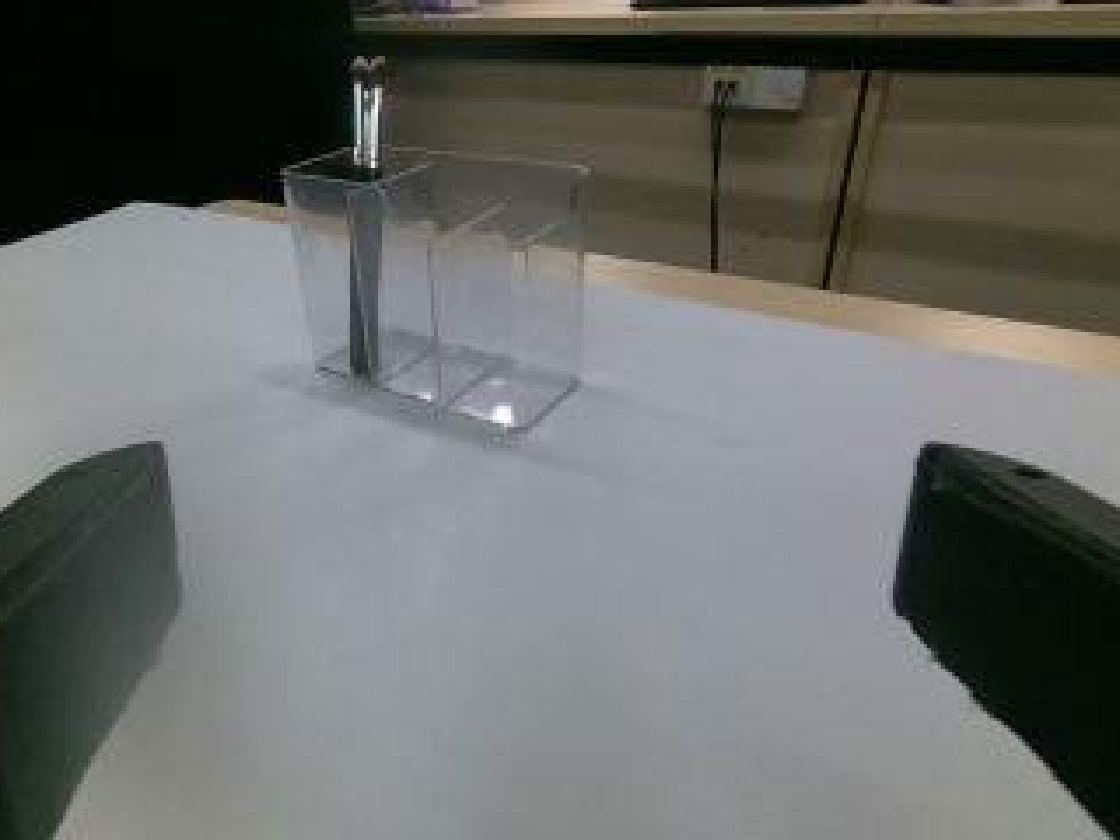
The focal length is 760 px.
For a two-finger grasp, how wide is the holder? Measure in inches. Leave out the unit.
5.2
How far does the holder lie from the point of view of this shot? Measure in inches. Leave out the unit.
11.9
